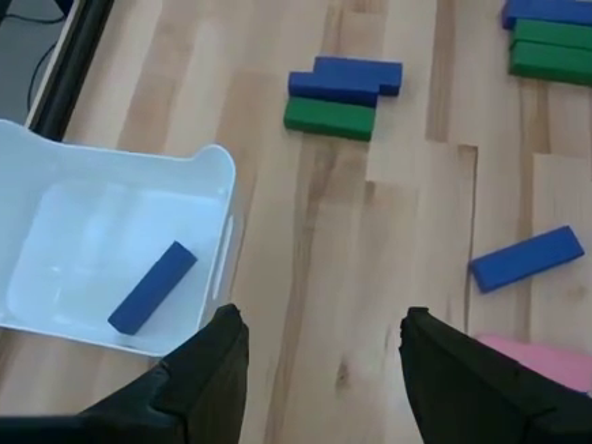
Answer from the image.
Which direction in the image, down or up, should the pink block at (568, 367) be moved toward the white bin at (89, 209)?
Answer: Up.
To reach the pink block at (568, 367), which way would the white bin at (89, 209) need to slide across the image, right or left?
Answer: Right.
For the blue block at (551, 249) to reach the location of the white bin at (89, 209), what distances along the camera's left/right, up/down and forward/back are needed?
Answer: Left: 35.5 cm, up: 3.4 cm, forward: 5.1 cm.
